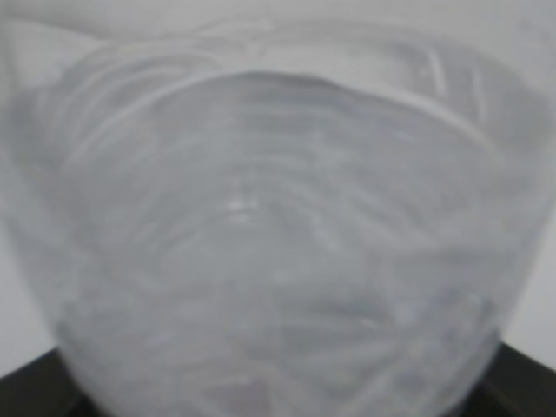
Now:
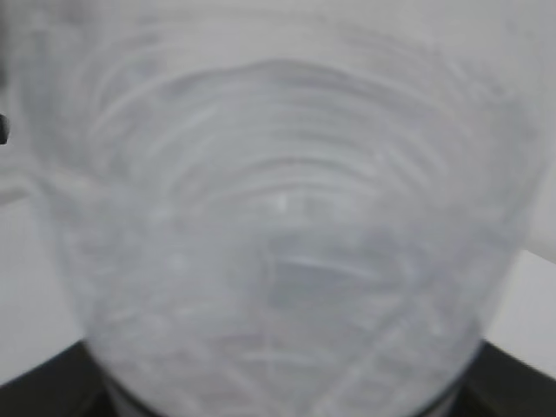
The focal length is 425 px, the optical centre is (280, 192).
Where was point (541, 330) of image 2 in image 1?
[530, 184]
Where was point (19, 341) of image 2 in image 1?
out of view
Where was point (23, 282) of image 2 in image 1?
out of view
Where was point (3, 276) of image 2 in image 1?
out of view
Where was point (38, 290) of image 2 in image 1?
out of view
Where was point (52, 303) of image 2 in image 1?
out of view
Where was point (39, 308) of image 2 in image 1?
out of view
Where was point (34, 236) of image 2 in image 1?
out of view
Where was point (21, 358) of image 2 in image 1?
out of view
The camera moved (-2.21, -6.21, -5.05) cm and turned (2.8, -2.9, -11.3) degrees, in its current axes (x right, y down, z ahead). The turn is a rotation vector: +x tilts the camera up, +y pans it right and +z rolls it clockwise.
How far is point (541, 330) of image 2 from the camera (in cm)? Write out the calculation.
Match in image 1: (530, 184)
Lens distortion: small
Without the rotation = (530, 184) rotated by (-2.8, 2.9, 11.3) degrees = (555, 258)
Disparity in y = 258 - 330 = -72 px
Pixels from centre = 258 - 192 = 66 px
Depth = (focal length * move down - pixels from centre * move ahead) / disparity = (425 * (-6.21) - 66 * (-5.05)) / (-72) = (-2639.25 - (-333.3)) / (-72) = -2305.95 / (-72) = 32.0 cm
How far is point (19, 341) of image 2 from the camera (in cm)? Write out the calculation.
Match in image 1: out of view, so can't triangulate
Estimated depth: about 27.8 cm
